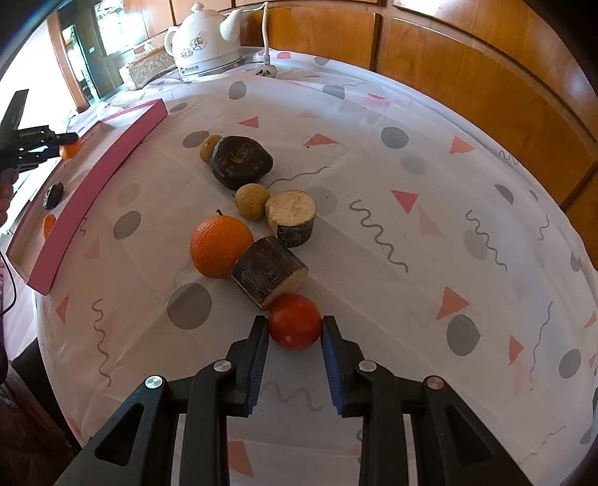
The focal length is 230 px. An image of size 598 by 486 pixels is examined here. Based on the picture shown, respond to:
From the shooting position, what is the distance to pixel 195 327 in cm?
12.9

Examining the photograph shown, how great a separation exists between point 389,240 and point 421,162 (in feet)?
0.368

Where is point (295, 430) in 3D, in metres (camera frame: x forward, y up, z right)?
(0.103, -0.094, 0.001)

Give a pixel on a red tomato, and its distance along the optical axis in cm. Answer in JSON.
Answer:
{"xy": [295, 318], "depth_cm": 11.0}

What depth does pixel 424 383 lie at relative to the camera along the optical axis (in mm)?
66

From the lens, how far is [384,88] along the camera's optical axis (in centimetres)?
25.3

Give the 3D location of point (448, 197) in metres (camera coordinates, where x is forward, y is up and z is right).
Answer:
(0.180, 0.061, 0.150)

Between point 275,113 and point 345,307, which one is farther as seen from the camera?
point 275,113

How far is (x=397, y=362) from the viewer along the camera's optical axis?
0.121 metres

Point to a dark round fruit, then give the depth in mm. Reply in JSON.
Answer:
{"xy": [241, 161], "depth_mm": 165}

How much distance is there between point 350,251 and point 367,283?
26 millimetres

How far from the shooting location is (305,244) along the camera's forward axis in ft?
0.517

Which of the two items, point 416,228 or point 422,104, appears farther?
point 422,104

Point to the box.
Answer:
(93, 187)

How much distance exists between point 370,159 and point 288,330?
17.8 cm

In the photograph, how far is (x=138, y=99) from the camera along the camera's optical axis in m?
0.341

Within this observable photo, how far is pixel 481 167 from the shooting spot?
0.166 metres

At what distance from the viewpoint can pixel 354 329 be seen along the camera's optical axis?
0.430ft

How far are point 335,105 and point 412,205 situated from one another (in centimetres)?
15.3
